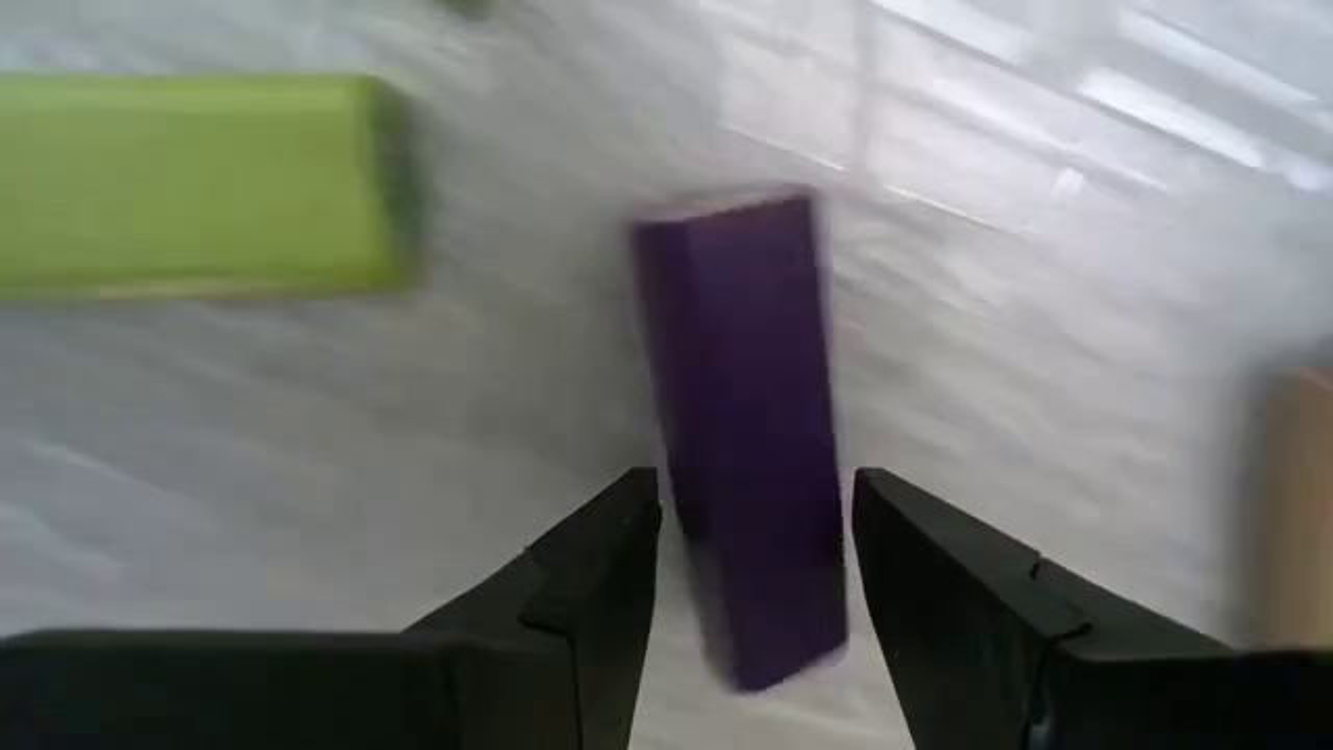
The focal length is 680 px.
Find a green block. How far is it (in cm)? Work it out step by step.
Position in the image: (198, 186)
Edges: (212, 76), (212, 296)
Size in the image = 296 - 76 = 220 px
Real size ≈ 2.4 cm
Distance = focal length * real size / size in the image = 680 * 2.4 / 220 = 7.4 cm
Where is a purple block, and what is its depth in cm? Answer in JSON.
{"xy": [752, 480], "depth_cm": 9.5}
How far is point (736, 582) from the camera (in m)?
0.099
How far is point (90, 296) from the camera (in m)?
0.078
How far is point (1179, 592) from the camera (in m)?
0.139
